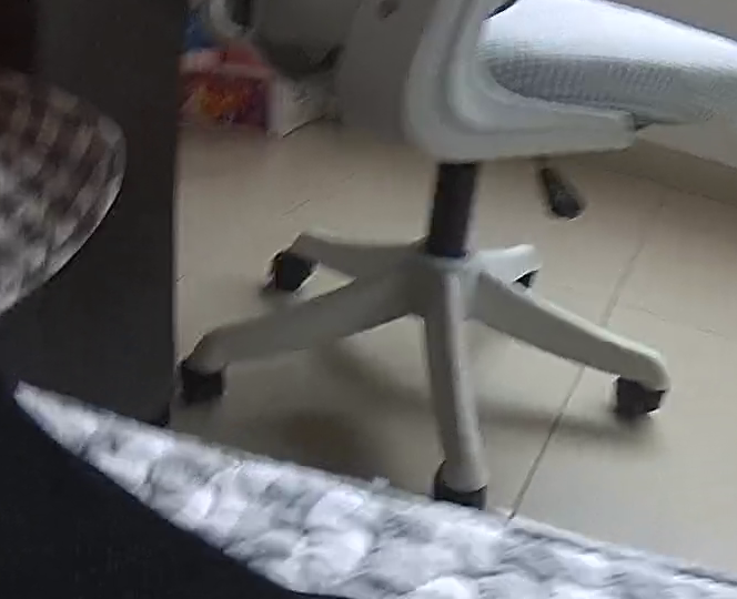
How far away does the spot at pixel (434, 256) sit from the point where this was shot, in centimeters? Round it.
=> It's 95 cm away.
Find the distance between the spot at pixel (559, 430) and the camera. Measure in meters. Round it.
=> About 0.97 m from the camera.
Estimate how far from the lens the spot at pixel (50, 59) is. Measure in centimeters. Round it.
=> About 58 cm.
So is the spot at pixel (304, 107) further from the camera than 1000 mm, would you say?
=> Yes
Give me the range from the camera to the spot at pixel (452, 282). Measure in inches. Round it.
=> I'd say 37 in.
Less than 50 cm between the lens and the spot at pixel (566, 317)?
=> No
